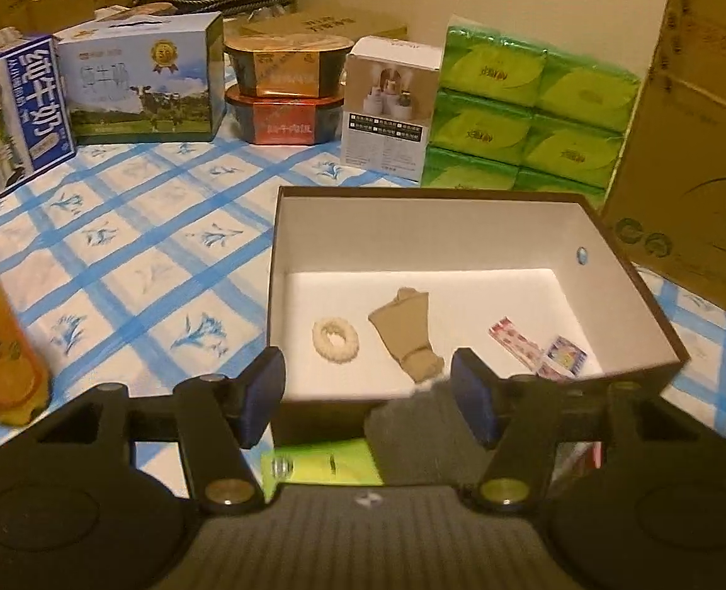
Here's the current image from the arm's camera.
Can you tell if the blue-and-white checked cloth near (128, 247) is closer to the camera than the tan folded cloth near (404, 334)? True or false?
false

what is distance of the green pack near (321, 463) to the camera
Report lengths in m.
0.292

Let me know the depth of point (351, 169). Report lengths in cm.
70.1

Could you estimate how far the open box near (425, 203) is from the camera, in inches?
18.8

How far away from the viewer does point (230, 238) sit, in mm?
568

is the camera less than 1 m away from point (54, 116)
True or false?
true

